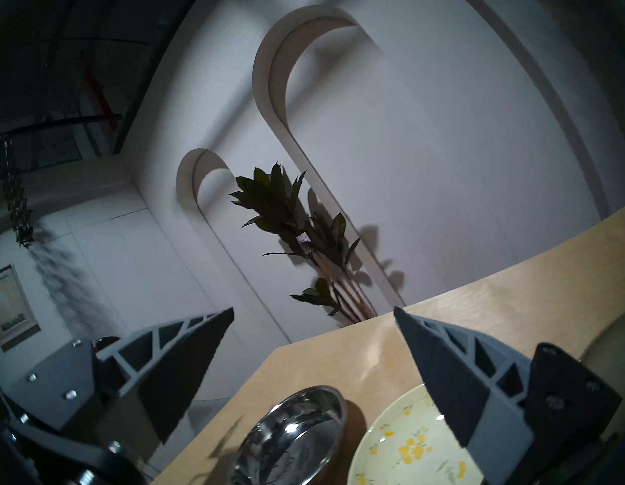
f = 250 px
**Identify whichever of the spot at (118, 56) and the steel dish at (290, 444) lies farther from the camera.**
spot at (118, 56)

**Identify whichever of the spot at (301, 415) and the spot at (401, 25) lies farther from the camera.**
spot at (401, 25)

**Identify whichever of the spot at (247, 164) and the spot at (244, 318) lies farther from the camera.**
spot at (244, 318)

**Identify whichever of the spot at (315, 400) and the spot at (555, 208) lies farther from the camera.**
spot at (555, 208)

